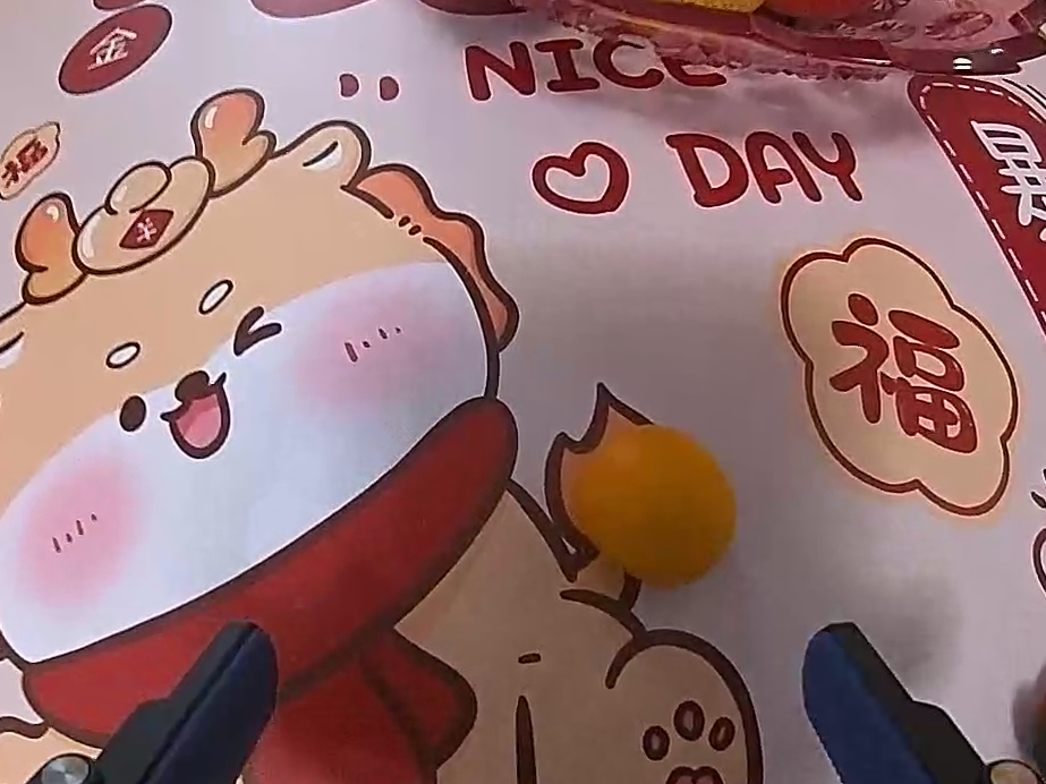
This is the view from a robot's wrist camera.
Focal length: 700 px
Prompt: Imagine someone sliding the small round orange citrus fruit seen at [652, 497] over to the translucent pink plastic fruit tray seen at [961, 13]. Right or left, in the image?
Response: right

Prompt: is the small round orange citrus fruit seen at [652, 497] more than 3 inches across
Reply YES or NO.
Response: NO.

Prompt: in the picture, is the small round orange citrus fruit seen at [652, 497] down or up relative to the translucent pink plastic fruit tray seen at [961, 13]?
Response: down

